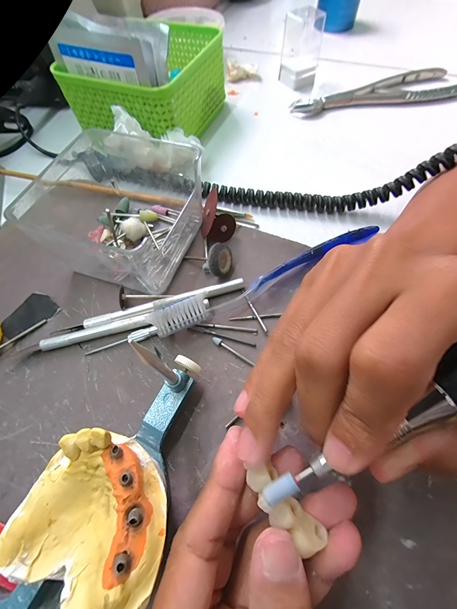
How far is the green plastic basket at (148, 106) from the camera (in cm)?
28.8
